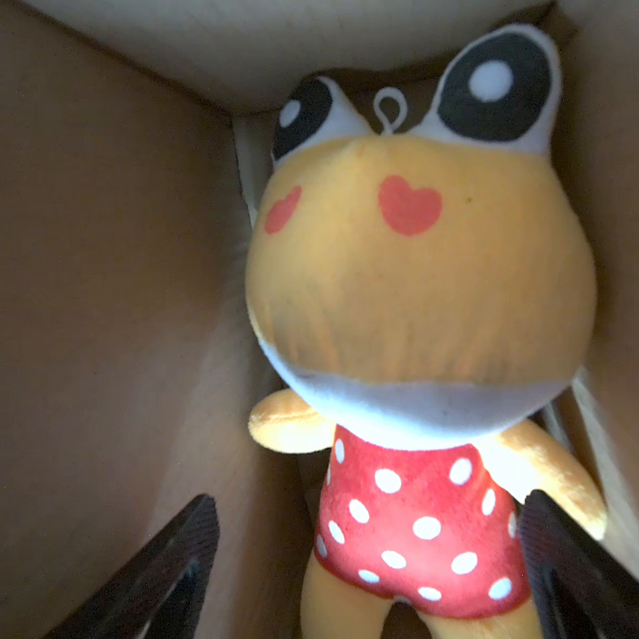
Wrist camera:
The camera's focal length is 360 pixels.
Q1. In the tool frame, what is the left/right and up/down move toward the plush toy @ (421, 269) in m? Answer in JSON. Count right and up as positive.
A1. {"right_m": 0.015, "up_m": 0.057}

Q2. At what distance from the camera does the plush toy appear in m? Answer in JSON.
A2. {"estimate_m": 0.086}

